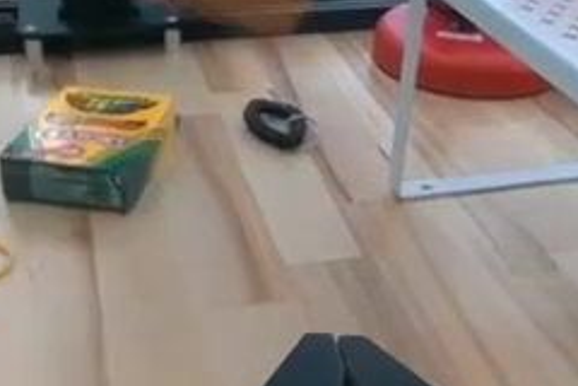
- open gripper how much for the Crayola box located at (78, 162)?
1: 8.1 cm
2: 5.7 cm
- 1
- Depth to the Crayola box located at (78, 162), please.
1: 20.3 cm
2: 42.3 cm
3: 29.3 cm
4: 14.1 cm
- 2
